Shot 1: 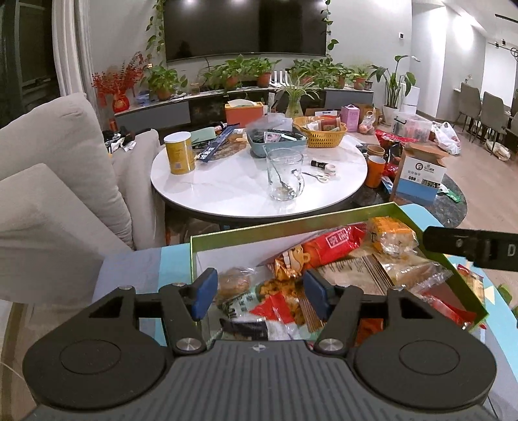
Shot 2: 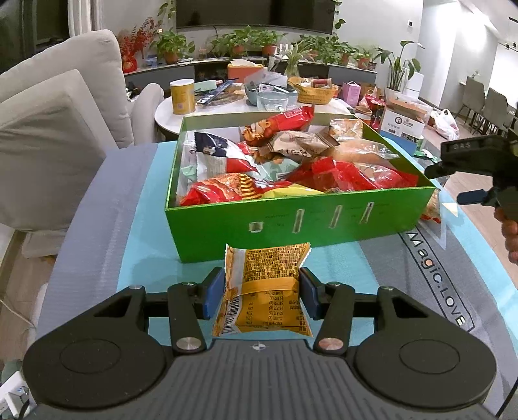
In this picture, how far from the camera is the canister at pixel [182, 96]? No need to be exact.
~72 centimetres.

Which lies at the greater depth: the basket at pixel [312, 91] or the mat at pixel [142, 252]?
The basket.

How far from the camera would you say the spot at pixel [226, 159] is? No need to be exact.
~23 centimetres.

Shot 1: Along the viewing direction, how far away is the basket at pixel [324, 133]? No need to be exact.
~80 centimetres.

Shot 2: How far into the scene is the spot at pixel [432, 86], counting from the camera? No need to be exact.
~285 centimetres.

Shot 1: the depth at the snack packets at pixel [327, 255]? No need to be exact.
~22 centimetres.

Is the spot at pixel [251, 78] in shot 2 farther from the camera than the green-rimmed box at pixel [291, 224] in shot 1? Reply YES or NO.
YES.

